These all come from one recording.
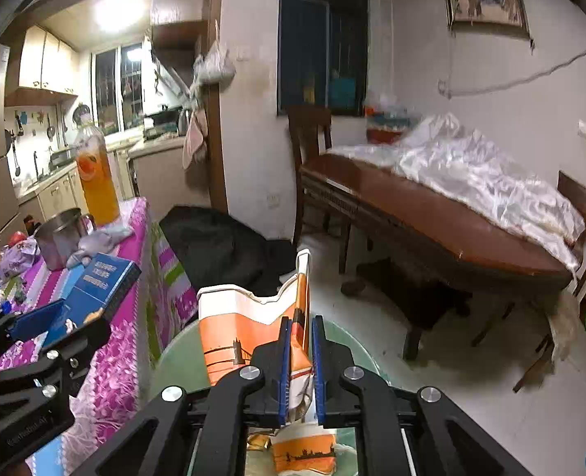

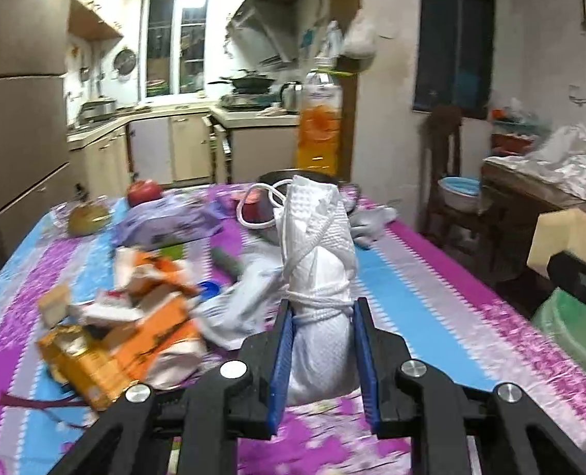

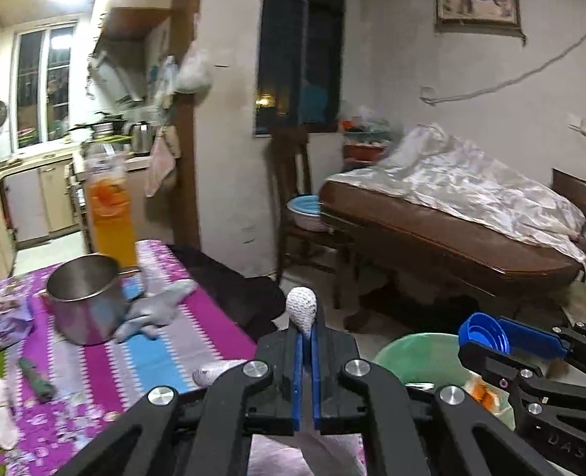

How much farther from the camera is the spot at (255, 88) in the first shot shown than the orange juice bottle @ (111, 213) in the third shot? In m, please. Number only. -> 0.814
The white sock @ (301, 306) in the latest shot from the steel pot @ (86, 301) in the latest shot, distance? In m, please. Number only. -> 0.375
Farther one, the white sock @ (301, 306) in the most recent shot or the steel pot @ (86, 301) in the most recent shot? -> steel pot
